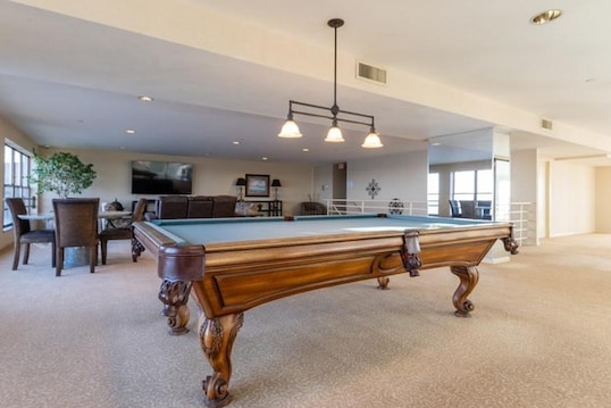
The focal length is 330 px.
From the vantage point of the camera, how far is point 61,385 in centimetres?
179

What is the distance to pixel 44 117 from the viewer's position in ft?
17.6

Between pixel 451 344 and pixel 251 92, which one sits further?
pixel 251 92

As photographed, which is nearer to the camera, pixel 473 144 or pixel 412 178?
pixel 473 144

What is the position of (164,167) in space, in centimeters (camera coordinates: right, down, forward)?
(-444, -115, 1008)

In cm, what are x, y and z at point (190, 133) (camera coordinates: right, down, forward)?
(-245, -150, 682)

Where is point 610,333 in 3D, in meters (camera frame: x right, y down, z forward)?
(2.37, 1.00, 2.74)

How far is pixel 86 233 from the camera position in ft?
13.4

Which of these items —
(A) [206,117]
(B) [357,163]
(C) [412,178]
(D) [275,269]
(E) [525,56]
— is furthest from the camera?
(B) [357,163]

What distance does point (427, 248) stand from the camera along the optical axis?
2.47 meters

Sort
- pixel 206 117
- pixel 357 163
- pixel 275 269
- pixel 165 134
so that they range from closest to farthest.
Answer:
pixel 275 269, pixel 206 117, pixel 165 134, pixel 357 163

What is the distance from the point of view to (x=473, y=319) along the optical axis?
293cm

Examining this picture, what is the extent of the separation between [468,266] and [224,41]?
9.10 feet

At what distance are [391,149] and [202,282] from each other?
26.5 feet

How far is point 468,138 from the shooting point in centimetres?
569

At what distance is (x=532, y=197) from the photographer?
788 cm

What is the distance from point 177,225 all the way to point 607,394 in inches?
117

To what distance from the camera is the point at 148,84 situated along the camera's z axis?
10.3 feet

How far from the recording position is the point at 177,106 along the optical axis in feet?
15.6

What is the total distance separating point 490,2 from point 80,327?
12.8 ft

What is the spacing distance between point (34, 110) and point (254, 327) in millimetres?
5095

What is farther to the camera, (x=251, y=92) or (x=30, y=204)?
(x=30, y=204)

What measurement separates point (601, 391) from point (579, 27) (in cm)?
265
